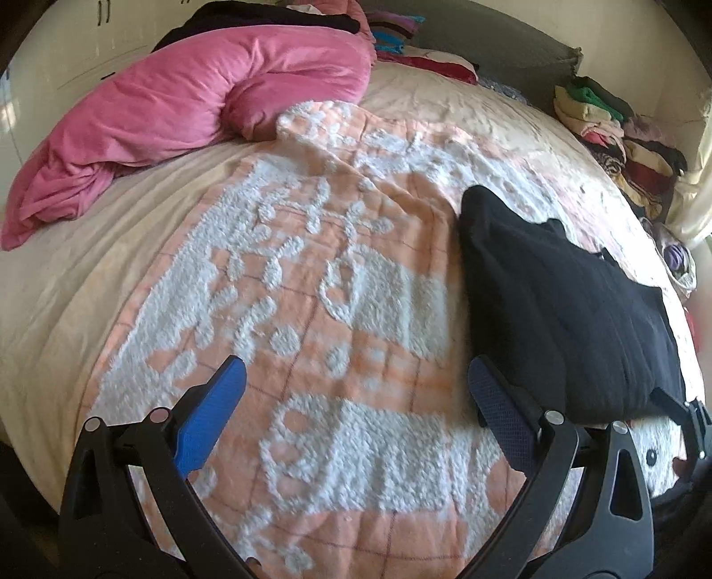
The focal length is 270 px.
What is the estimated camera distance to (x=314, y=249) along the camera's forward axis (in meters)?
0.22

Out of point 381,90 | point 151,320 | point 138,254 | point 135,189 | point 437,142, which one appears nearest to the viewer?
point 151,320

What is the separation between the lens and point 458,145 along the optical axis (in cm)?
39.7

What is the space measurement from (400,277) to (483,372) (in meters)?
0.13

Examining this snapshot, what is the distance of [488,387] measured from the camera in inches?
3.35

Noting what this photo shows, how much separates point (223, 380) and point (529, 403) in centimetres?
9.8

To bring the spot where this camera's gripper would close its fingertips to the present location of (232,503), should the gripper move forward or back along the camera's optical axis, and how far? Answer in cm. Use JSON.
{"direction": "back", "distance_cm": 2.9}

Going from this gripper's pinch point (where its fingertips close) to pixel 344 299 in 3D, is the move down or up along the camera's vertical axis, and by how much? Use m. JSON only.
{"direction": "up", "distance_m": 0.024}

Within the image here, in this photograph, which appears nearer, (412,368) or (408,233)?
(412,368)

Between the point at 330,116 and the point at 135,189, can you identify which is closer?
the point at 135,189

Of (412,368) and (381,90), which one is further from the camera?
(381,90)

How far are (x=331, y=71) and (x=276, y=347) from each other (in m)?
0.48

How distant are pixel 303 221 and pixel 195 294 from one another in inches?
4.40

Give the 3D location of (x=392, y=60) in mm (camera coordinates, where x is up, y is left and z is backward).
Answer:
(1195, -200, -1097)

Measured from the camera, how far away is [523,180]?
388mm

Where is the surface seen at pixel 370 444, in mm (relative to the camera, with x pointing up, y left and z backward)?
(-91, -8, -138)

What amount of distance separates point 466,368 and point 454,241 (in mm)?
116

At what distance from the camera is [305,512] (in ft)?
0.35

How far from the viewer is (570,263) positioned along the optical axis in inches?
9.14

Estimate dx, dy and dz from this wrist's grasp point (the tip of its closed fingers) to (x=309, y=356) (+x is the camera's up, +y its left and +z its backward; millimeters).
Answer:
(-10, 29, -38)

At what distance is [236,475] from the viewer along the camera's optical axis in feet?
0.37

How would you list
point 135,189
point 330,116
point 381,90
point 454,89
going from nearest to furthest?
point 135,189
point 330,116
point 381,90
point 454,89

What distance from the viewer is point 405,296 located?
20.0 cm

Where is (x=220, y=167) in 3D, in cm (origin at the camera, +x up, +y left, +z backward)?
(14.3, 16.5, -28.6)

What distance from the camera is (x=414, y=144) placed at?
387 mm

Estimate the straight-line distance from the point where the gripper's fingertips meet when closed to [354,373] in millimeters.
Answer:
39
